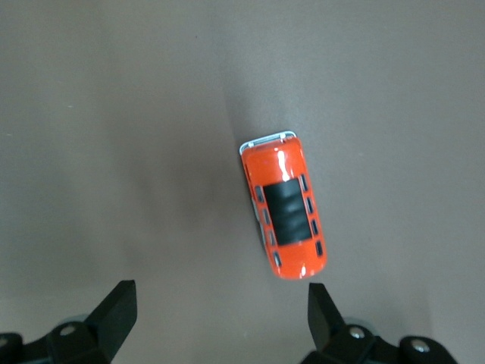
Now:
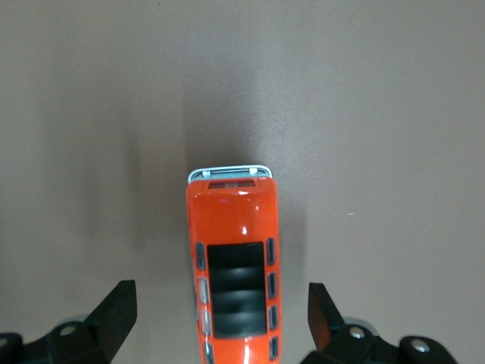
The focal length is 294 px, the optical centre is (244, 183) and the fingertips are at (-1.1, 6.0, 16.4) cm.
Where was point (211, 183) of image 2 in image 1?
[257, 147]
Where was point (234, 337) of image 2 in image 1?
[291, 243]
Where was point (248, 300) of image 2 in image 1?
[296, 217]
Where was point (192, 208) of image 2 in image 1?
[248, 165]
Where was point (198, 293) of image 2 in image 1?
[262, 219]
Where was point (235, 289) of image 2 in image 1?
[286, 211]
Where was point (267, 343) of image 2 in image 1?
[313, 245]
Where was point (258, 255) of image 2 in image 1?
[296, 186]
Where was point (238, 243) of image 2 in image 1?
[282, 181]
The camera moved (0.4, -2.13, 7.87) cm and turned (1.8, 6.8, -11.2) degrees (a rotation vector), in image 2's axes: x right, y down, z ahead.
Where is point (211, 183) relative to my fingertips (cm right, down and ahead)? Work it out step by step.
Match in image 1: (257, 147)
Lens distortion: small
With the camera's turn undone = (257, 147) rotated by (-1.8, -6.8, 11.2) degrees = (228, 156)
Parallax in y = 156 − 183 = -27 px
Pixels from centre = 156 − 183 = -27 px
Depth = (focal length × move down − pixels from centre × move ahead) / parallax = (294 × (-2.13) − (-27) × 7.87) / (-27) = (-626.22 − (-212.49)) / (-27) = -413.73 / (-27) = 15.3 cm
Right of the camera = (x − centre x) × depth / focal length = (211 − 244) × 15.3 / 294 = -1.7 cm
Down from the camera = (y − centre y) × depth / focal length = (183 − 183) × 15.3 / 294 = 0.0 cm
Offset = (right, down, depth) − fingertips = (-1.7, 0.0, 15.3) − (-1.1, 6.0, 16.4) = (-0.6, -6.0, -1.1) cm
Between the fingers? no
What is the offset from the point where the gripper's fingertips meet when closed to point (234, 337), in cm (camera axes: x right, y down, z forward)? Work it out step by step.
Match in image 1: (291, 243)
Lens distortion: small
With the camera's turn undone = (291, 243) rotated by (-1.8, -6.8, 11.2) degrees = (243, 257)
Parallax in y = 257 − 337 = -80 px
Pixels from centre = 257 − 183 = 74 px
Depth = (focal length × move down − pixels from centre × move ahead) / parallax = (294 × (-2.13) − 74 × 7.87) / (-80) = (-626.22 − 582.38) / (-80) = -1208.6 / (-80) = 15.1 cm
Right of the camera = (x − centre x) × depth / focal length = (234 − 244) × 15.1 / 294 = -0.5 cm
Down from the camera = (y − centre y) × depth / focal length = (337 − 183) × 15.1 / 294 = 7.9 cm
Offset = (right, down, depth) − fingertips = (-0.5, 7.9, 15.1) − (-1.1, 6.0, 16.4) = (0.6, 1.9, -1.3) cm
Between the fingers? no
